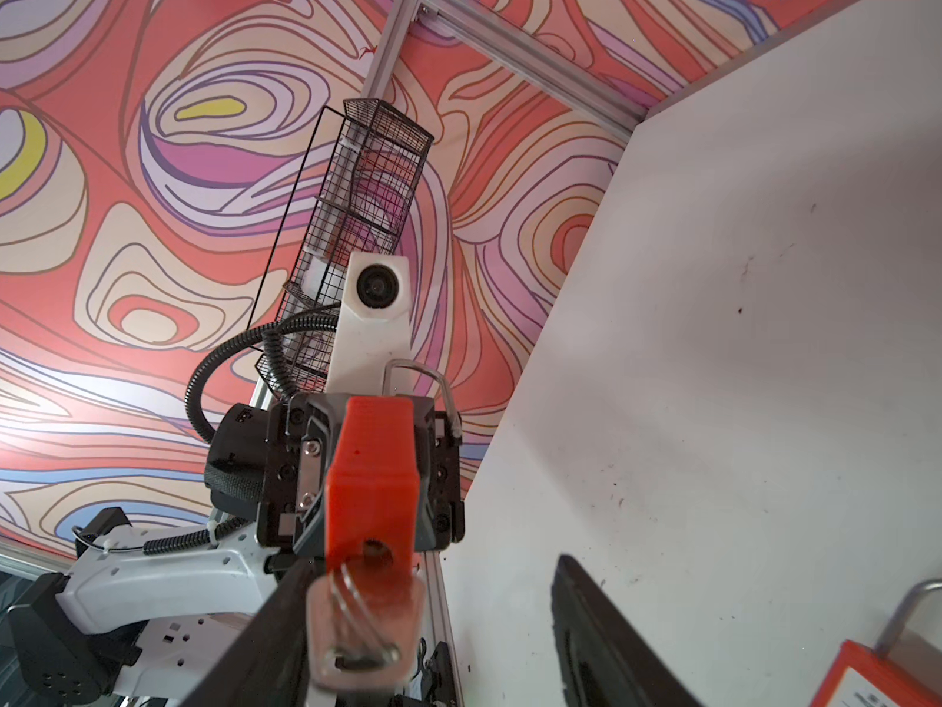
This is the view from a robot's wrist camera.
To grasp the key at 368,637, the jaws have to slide left.
